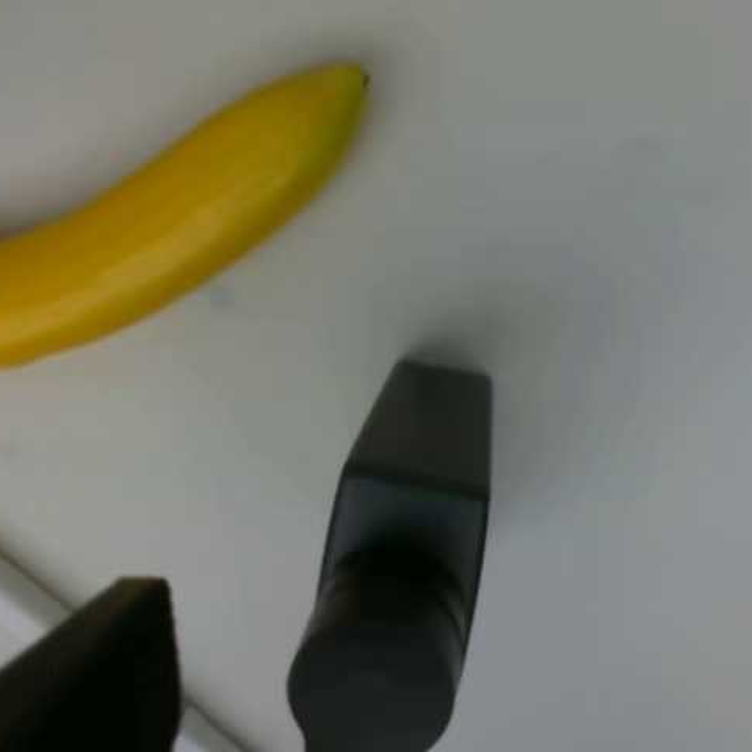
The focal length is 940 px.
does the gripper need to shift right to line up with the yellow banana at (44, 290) no
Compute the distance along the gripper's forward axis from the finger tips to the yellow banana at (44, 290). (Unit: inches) 6.4 inches
